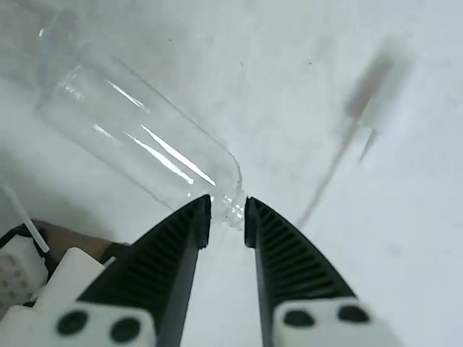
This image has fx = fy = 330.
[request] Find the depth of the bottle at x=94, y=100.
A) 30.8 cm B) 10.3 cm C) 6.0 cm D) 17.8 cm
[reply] D
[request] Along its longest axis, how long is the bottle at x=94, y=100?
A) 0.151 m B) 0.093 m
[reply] A
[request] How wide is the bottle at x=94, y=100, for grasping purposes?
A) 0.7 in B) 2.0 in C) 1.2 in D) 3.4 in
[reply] B
